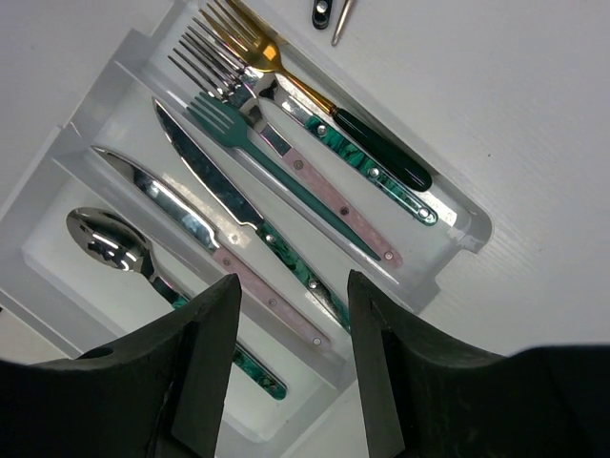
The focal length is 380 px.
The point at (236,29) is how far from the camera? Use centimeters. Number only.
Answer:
25.4
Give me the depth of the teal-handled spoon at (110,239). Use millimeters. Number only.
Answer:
267
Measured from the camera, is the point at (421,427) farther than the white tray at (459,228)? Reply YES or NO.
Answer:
NO.
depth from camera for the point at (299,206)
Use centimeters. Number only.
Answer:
27.7
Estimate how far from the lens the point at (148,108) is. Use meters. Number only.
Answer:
0.273
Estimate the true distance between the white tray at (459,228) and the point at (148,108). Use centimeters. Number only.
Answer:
24.3
